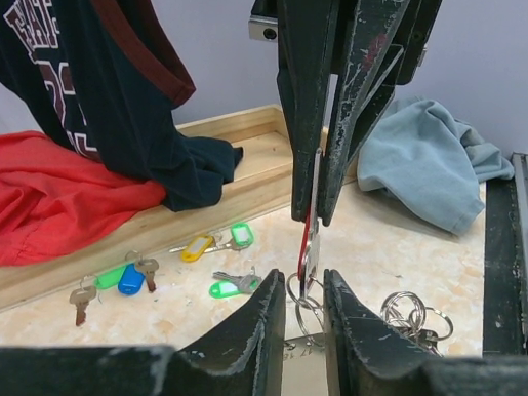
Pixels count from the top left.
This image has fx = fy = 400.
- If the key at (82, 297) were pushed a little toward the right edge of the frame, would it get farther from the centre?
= no
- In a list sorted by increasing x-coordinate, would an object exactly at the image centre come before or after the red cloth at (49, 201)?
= after
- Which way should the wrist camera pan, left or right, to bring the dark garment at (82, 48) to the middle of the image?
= left
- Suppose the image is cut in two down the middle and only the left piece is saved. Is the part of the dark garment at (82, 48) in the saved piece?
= yes
